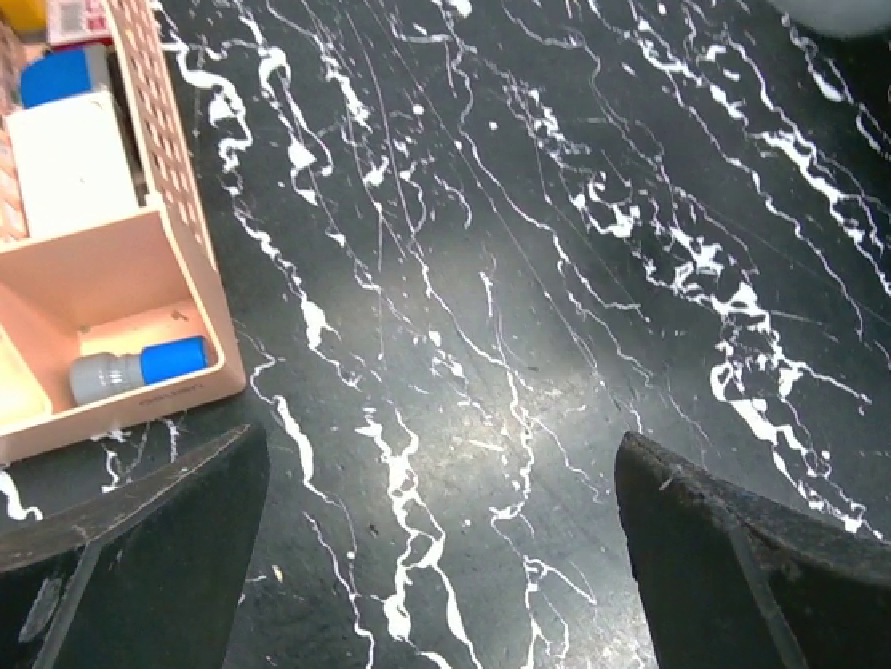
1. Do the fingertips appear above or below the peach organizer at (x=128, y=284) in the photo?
Below.
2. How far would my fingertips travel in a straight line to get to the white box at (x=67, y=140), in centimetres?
~30.7 cm.
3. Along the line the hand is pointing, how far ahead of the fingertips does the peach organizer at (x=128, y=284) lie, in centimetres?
~15.2 cm.
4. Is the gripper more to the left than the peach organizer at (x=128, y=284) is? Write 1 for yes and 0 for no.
0
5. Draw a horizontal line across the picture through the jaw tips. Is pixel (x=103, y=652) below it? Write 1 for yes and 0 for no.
1.
